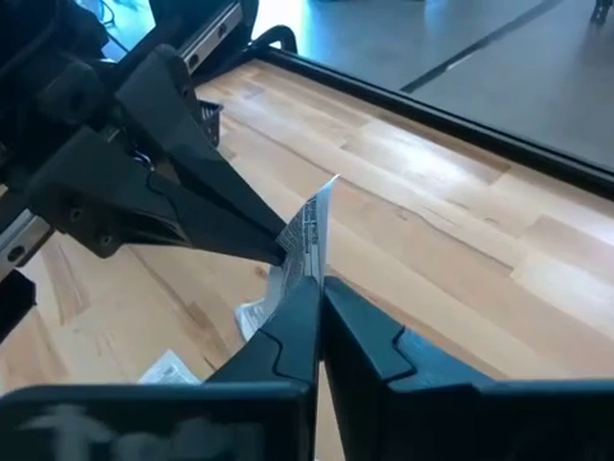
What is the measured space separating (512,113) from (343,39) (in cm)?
129.8

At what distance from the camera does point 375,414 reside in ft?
0.221

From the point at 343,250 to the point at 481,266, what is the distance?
0.117m

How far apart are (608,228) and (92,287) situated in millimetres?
465

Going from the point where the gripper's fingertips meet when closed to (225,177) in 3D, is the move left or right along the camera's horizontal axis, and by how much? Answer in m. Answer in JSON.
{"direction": "left", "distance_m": 0.034}

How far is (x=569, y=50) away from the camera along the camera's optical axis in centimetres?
232.3

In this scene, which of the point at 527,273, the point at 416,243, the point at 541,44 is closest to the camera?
the point at 527,273

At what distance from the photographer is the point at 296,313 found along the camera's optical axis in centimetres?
8.3

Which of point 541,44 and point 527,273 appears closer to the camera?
point 527,273

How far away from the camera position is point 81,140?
0.127 metres

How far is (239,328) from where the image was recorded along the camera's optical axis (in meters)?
0.336

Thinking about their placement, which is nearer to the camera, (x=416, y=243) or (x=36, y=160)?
(x=36, y=160)

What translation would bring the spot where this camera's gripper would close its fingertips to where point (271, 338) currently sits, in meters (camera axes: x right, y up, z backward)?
(-0.012, -0.001, 0.038)

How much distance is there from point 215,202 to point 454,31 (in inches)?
116.96

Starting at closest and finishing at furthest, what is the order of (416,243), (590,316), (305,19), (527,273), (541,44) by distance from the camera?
(590,316)
(527,273)
(416,243)
(541,44)
(305,19)

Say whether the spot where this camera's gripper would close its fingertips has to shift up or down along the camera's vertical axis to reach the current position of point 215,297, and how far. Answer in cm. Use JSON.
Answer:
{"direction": "down", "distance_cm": 4.0}

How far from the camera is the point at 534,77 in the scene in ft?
7.125

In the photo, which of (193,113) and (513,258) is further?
(513,258)

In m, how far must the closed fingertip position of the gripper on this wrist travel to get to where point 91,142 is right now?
0.089

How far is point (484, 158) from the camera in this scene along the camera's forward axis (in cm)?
45.1

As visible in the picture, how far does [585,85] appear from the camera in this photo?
2.069 metres

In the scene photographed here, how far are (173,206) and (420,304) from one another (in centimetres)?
24.8

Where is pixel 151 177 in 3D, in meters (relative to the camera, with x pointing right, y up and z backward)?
(-0.052, 0.018, -0.138)

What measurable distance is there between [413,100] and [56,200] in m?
0.470

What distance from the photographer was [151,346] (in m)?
0.331

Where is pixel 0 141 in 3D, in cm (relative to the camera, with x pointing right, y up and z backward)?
(-10.5, 3.0, -13.6)

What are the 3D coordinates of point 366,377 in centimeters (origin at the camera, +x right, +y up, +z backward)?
(1.0, -2.4, -7.0)
